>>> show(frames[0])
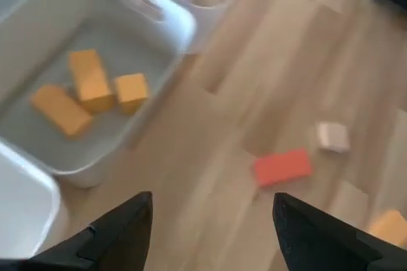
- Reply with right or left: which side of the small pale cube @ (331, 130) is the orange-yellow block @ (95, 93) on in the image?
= left
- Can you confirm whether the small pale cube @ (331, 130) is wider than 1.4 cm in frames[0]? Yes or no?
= yes
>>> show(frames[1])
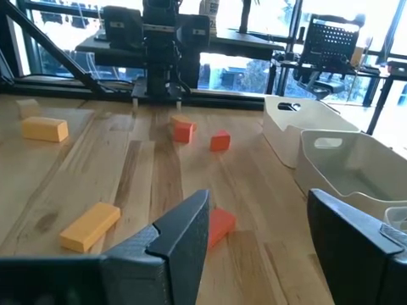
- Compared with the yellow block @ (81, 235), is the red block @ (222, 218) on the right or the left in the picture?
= right
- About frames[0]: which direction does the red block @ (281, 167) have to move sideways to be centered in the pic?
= left
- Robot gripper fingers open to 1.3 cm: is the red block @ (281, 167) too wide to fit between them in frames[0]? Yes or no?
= yes
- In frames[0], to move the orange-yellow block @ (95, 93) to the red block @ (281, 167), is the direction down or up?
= down
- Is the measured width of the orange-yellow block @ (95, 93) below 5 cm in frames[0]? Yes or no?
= yes
